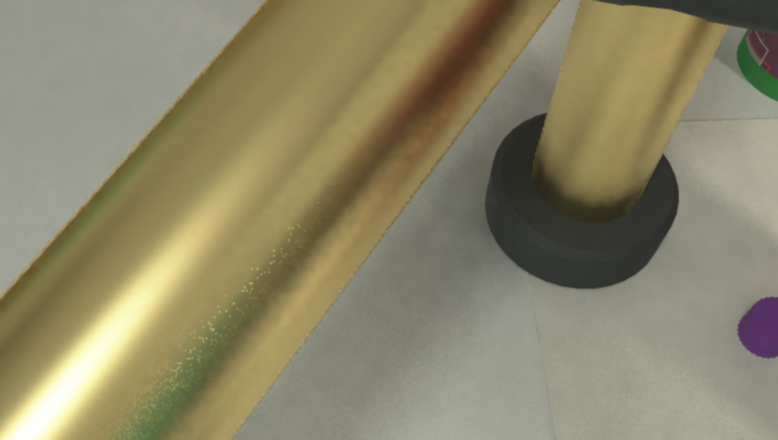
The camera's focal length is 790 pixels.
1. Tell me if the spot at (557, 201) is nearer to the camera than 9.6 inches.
No.
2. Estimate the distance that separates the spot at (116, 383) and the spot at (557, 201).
My estimate is 10.9 inches.
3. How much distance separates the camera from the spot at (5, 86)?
Its depth is about 18.5 inches.
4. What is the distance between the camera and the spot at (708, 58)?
Roughly 11.8 inches.
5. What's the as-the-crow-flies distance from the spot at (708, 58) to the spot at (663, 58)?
Straight line: 1.0 inches.
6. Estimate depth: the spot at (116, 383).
5.4 inches or so.
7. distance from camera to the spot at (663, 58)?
Roughly 11.3 inches from the viewpoint.
